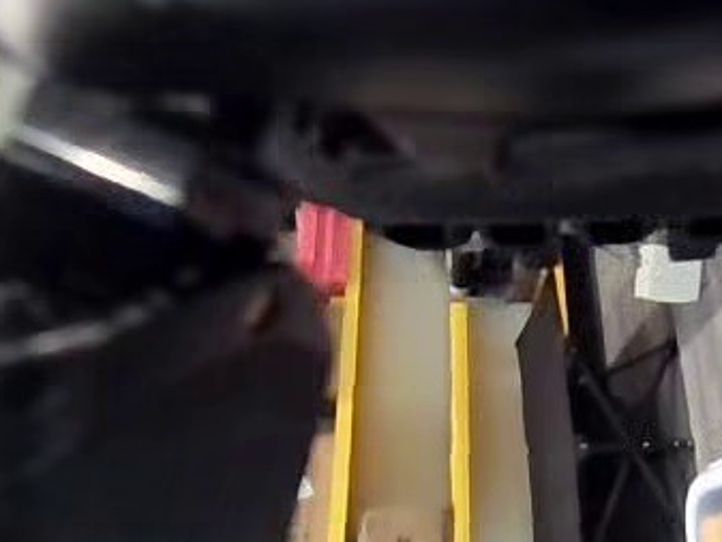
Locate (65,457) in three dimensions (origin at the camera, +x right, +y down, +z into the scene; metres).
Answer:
(-0.021, 0.014, 0.052)

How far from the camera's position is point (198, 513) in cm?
6.2

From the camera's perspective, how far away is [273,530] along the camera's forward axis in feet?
0.229

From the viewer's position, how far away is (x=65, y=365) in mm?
51

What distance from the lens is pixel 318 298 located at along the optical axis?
0.073 metres

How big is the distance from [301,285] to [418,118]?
0.022 meters

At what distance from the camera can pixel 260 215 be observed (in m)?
0.067

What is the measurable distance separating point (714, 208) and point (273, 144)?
0.046 m

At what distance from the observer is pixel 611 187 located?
6.3 cm

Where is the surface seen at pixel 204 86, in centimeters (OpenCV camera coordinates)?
(-1.2, -1.5, 6.0)

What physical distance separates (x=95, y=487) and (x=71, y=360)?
0.036 feet

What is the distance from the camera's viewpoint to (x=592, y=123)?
0.054m

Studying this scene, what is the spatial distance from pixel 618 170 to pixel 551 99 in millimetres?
12

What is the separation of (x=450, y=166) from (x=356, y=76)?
13mm

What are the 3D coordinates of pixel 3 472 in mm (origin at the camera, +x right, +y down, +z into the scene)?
(-24, 14, 50)

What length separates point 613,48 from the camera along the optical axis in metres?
0.049

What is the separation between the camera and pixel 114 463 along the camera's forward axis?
0.180ft

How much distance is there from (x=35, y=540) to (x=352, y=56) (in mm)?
43
